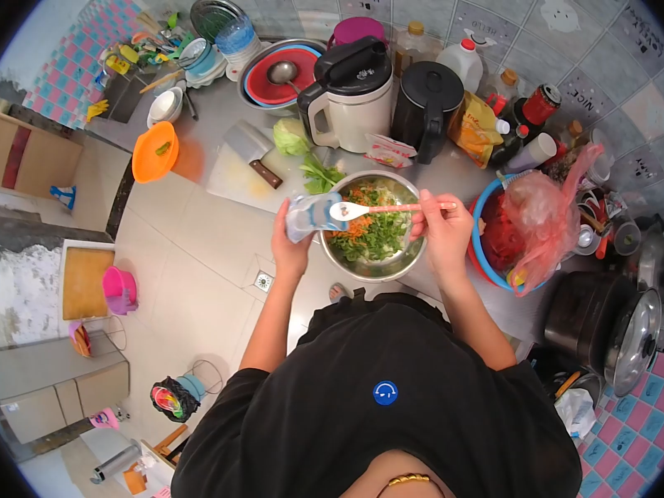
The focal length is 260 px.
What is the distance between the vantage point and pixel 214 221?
158.4 cm

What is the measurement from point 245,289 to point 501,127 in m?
1.52

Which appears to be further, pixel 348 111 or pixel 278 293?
pixel 348 111

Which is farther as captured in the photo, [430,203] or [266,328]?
[266,328]

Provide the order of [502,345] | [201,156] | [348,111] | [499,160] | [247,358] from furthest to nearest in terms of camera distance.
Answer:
1. [201,156]
2. [499,160]
3. [348,111]
4. [247,358]
5. [502,345]

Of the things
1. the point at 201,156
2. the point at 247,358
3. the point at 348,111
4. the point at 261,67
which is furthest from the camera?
the point at 201,156

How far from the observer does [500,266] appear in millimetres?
492

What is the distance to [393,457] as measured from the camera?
142 mm

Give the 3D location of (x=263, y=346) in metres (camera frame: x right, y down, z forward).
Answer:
(-0.119, 0.170, 0.409)

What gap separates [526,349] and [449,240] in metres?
0.63

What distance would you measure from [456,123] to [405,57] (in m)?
0.22

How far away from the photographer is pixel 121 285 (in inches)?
61.25

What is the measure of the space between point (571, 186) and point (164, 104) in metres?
1.25

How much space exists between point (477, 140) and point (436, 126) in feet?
0.79

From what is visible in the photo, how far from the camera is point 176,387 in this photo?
115.4 cm

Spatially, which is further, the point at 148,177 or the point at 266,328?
the point at 148,177

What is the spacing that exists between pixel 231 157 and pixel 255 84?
0.25 metres

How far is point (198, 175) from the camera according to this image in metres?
0.81

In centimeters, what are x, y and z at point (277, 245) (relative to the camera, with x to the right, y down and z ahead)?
(-9.7, -0.6, 44.5)

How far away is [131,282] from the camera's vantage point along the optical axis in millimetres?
1708

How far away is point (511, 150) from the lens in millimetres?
510

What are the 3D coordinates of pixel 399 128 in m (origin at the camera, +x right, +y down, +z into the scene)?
(0.165, -0.300, 0.566)

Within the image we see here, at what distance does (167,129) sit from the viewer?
0.75 m
